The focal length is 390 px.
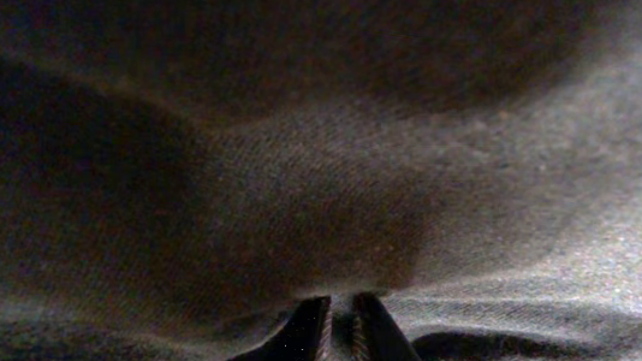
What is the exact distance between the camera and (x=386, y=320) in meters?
0.075

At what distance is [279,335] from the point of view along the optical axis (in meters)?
0.070

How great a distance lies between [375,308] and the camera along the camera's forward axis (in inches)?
3.16

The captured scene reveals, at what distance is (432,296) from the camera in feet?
0.323

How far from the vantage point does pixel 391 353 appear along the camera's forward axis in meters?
0.063

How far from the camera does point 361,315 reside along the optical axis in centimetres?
8.4

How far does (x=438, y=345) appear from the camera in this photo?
12.3cm

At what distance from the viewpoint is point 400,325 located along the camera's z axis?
0.106m

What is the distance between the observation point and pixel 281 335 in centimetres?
7.0
